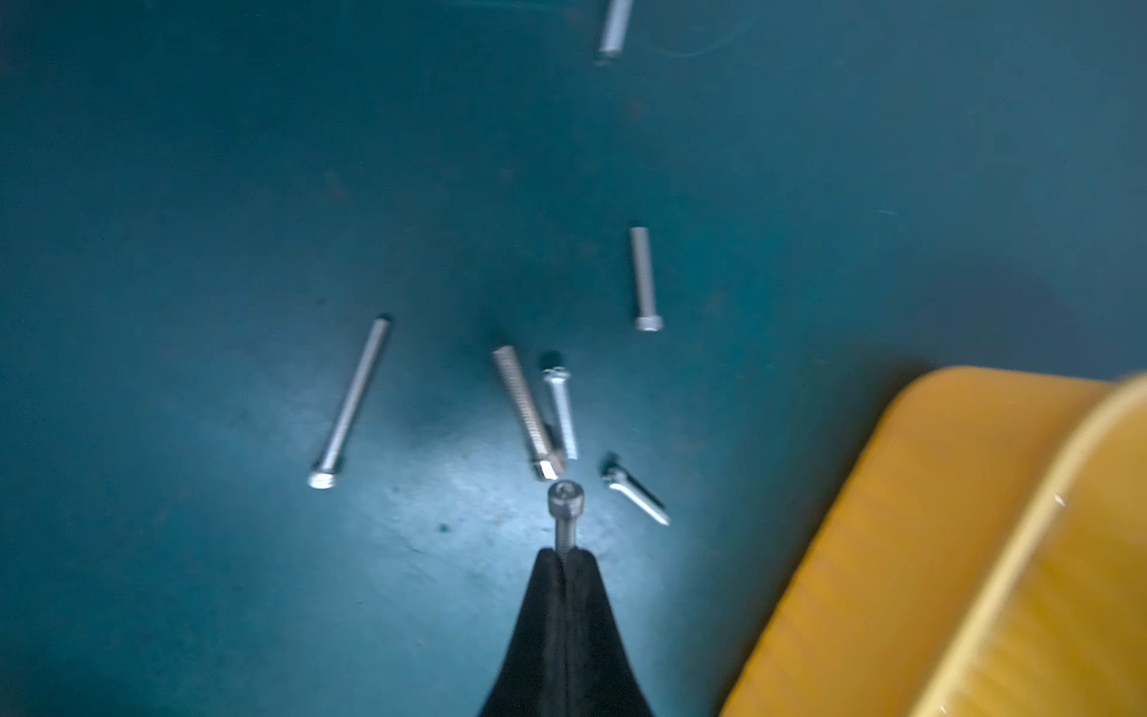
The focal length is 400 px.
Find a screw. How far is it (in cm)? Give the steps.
Location: (324, 471)
Edges: (318, 488), (388, 320)
Size in the image = √((388 - 318)² + (488 - 320)²) = 182 px
Physical size ≈ 5.6 cm
Depth = focal length · physical size / size in the image = 400 · 5.6 / 182 = 12.3 cm
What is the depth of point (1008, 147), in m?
0.18
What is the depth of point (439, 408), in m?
0.14
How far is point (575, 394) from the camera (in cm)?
14.9
